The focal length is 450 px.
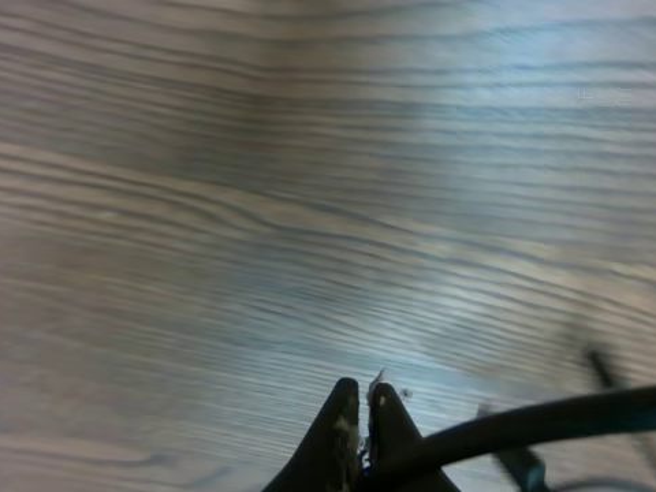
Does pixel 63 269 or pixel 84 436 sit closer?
pixel 63 269

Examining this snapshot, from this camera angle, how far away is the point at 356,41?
172 millimetres

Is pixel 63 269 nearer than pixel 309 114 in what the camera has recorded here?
No

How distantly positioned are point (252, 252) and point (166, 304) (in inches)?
2.11

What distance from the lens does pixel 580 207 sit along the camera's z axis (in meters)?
0.181

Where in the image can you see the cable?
(615,407)

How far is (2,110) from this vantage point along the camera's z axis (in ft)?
0.659

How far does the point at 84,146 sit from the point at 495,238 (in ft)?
0.603

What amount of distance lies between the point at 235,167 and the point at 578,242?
154 mm

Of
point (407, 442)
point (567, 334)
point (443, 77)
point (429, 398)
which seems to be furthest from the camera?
point (429, 398)

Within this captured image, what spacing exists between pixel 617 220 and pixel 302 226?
138 mm

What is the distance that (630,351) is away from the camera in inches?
7.93

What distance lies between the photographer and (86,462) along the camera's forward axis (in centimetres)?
27.1

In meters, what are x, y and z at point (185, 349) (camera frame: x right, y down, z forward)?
(-0.072, 0.053, 0.233)

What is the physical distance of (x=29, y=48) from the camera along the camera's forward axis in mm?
190

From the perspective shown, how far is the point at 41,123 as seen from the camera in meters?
0.201

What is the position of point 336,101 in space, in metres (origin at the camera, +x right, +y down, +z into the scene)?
(0.004, -0.058, 0.180)

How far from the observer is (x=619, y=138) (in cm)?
16.9
